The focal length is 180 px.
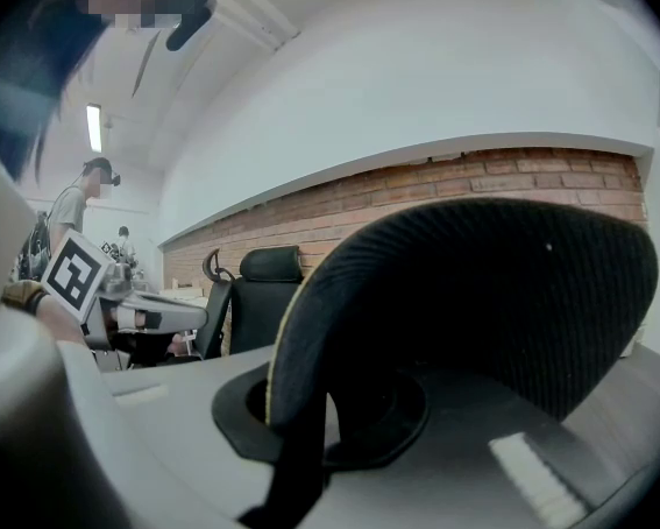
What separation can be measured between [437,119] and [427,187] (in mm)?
227

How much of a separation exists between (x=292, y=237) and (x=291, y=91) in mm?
811

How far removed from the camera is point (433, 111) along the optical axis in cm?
37.9

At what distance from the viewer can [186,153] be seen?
5.509ft

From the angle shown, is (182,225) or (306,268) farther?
(182,225)

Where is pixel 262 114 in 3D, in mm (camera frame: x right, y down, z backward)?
(-409, -896, -807)

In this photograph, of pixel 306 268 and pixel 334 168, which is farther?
pixel 306 268

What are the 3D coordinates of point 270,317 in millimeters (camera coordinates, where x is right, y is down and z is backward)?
(-266, 241, -755)

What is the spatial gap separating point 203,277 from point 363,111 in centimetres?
186.2

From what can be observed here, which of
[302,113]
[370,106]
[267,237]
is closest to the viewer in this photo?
[370,106]

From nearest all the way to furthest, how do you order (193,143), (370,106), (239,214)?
(370,106), (239,214), (193,143)

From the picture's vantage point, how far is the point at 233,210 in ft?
3.412

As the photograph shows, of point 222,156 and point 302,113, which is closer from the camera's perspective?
point 302,113

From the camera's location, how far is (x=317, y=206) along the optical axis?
78.2cm

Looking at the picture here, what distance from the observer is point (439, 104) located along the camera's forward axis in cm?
36.5

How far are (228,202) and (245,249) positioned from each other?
328 millimetres

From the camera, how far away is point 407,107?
0.418m

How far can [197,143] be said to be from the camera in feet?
4.749

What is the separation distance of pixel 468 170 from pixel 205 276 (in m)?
2.016

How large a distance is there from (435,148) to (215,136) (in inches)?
66.97

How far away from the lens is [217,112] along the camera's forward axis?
3.972 ft

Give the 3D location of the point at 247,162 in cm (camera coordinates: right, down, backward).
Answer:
(-48.4, -58.9, -86.9)

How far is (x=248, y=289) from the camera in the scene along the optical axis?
834 millimetres
